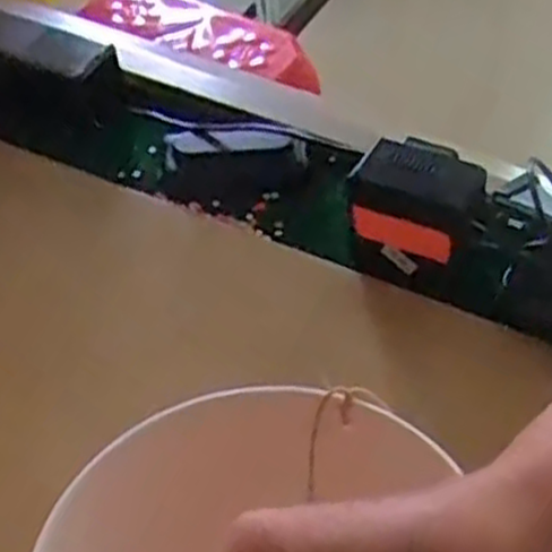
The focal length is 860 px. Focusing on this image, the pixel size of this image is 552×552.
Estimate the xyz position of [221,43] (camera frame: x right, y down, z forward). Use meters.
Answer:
(-0.061, -0.270, 1.095)

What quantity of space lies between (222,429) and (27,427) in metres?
0.313

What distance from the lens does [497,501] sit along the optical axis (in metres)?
0.235

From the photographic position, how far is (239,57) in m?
1.076

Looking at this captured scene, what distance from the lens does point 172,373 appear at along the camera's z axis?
23.54 inches

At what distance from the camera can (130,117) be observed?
0.658 meters

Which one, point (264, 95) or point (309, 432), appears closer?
point (309, 432)

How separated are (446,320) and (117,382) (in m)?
0.232

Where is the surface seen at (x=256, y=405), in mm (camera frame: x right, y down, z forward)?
(-8, 51, 334)

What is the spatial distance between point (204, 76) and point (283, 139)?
142mm

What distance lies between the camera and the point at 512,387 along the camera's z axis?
0.520 meters

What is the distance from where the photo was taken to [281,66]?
1038mm

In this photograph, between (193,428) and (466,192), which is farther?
(466,192)

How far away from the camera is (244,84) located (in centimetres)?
73.1

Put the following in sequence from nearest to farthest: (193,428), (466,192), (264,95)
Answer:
(193,428)
(466,192)
(264,95)

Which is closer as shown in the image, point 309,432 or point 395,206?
point 309,432

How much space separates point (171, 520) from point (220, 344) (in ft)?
0.898

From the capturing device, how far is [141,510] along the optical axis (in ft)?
1.028

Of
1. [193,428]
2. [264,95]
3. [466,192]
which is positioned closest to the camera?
[193,428]

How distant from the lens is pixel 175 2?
1112mm

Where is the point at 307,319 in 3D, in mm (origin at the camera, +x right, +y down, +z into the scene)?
(21, 30, 563)

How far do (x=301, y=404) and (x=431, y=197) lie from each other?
0.228 metres

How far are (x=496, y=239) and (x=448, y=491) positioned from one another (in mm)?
309
